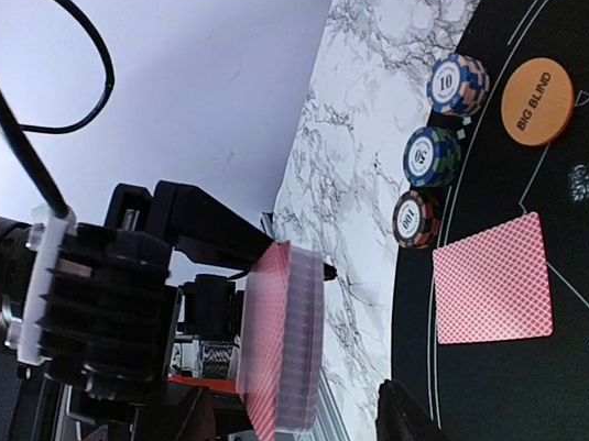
The depth at point (x=21, y=114) is 51.5 cm.
How much farther point (x=317, y=109) is than point (x=540, y=253) from the camera: 33.0 cm.
The depth of point (x=202, y=15) exceeds that of point (x=348, y=221) by 11.4 cm.
Point (x=449, y=73) is at a depth of 21.1 cm.
